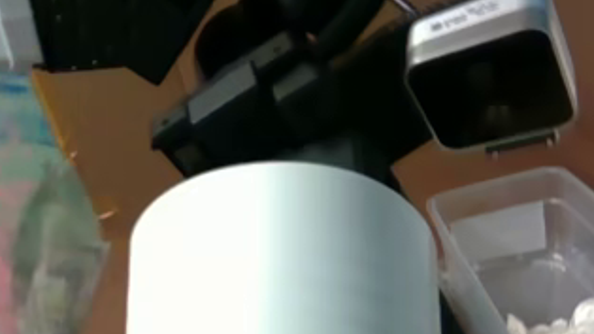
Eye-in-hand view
(1) Taking the cup at (287, 329) as the closer one, how much farther is pixel (502, 102)?
1) 0.027 m
2) 0.101 m
3) 0.014 m
4) 0.052 m
Solution: 2
(2) If I'm looking through this camera, how far away is pixel (451, 251)?
1) 0.589 m
2) 1.083 m
Solution: 1
(3) Now find how far pixel (528, 2) is from pixel (219, 302).
1) 0.071 m
2) 0.135 m
Solution: 2
(4) What is the true 3D distance from the cup at (287, 329) to pixel (461, 333)?
1) 0.962 m
2) 0.509 m
3) 1.821 m
4) 3.445 m
Solution: 2
(5) Any idea how far pixel (451, 251) is from pixel (340, 42)?
1) 0.369 m
2) 0.531 m
Solution: 1
(6) Estimate the true distance between pixel (38, 312) and pixel (502, 102).
1) 2.001 m
2) 1.064 m
Solution: 2
